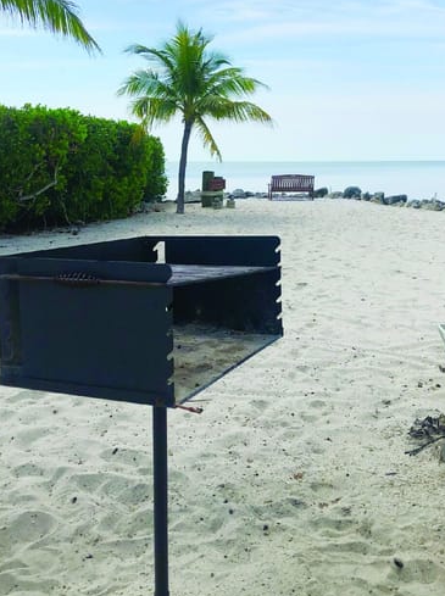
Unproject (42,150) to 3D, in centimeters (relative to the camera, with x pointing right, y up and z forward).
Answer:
(-299, 245, 1107)

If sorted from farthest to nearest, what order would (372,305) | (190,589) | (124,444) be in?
(372,305)
(124,444)
(190,589)

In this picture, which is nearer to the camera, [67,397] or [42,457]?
[42,457]

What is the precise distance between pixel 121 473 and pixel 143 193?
1257 centimetres

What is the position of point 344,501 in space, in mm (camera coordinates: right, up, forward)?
(525, -876, 2931)

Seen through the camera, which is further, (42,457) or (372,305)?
(372,305)

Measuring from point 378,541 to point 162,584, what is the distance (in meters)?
0.99

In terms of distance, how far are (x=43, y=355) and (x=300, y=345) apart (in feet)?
11.5

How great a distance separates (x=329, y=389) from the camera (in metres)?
4.19

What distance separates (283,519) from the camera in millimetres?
2812

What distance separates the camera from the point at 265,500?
296 centimetres

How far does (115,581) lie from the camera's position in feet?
7.98

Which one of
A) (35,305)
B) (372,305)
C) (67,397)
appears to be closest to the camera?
(35,305)

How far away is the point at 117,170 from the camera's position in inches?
536

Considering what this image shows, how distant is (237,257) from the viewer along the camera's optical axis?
2471 millimetres

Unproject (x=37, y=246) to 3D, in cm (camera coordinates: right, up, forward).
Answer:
(-284, 79, 1029)

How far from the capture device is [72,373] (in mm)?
1743

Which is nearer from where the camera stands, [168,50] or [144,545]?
[144,545]

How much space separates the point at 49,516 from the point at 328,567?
1.17m

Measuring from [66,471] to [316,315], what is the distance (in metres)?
3.27

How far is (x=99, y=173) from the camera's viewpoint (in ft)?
42.0

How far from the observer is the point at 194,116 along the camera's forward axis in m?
15.6

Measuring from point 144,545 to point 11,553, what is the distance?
51cm
